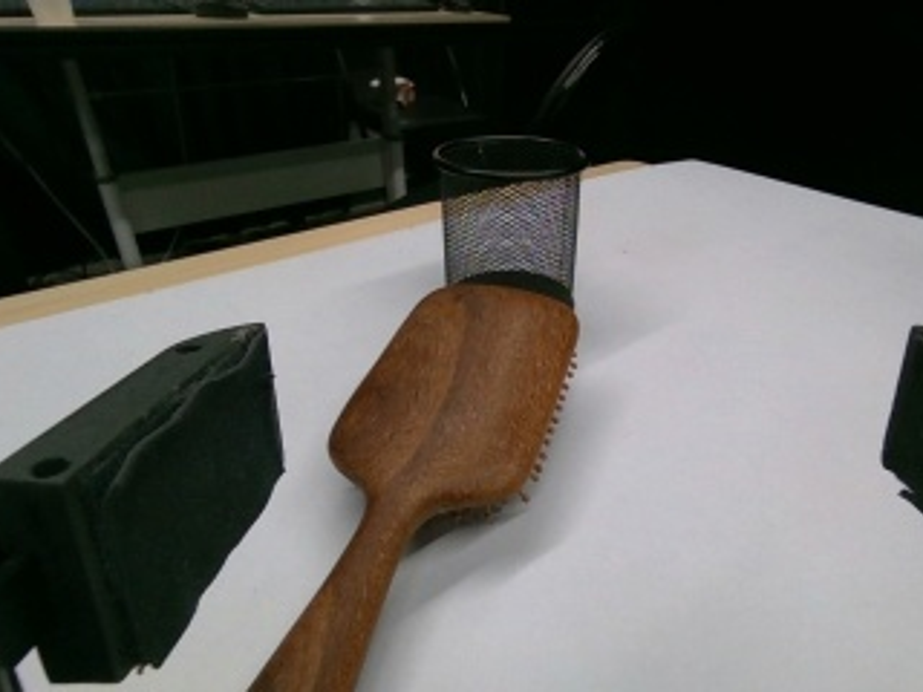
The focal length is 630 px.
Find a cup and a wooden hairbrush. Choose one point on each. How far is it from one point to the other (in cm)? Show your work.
Cup: pixel (509, 177), depth ≈ 32.5 cm
Wooden hairbrush: pixel (445, 419), depth ≈ 23.7 cm
Difference in the image plane ≈ 11.7 cm
Depth difference = 32.5 - 23.7 = 8.8 cm
Distance = √(difference in the image plane² + depth difference²) = √(11.7² + 8.8²) = 14.6 cm
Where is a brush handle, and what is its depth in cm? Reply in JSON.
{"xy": [315, 661], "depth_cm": 17.1}
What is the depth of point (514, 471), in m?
0.228
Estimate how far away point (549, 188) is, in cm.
33.8
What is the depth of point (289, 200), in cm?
176.5
